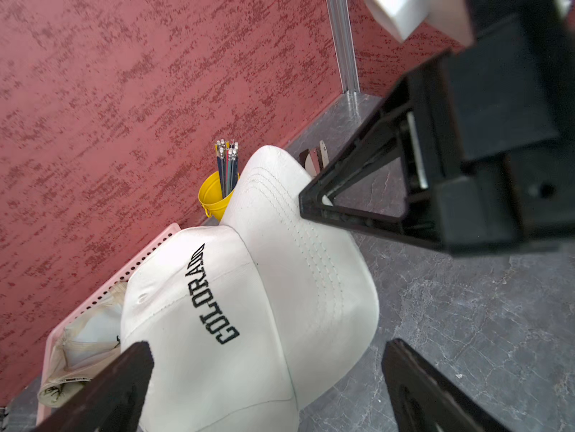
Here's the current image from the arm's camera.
I need to know: is the point at [58, 348] nearer the camera than the crown at pixel [222, 298] is? (yes/no) No
Distance from the point at [398, 60] to the crown at pixel [222, 298] in cm? No need to be exact. About 65 centimetres
When you look at this picture and think about how far things are from the camera, which would you say is nearer, the point at [282, 281] or the point at [535, 414]? The point at [282, 281]
Estimate depth: the point at [474, 389]. Use cm. No need to be exact. About 29 centimetres
What depth does the camera see the point at [266, 196] at in cm? No need to be exact. About 18 centimetres
how far away is the point at [398, 60] from the camera in this shot
Use cm. No need to be exact. About 59 centimetres
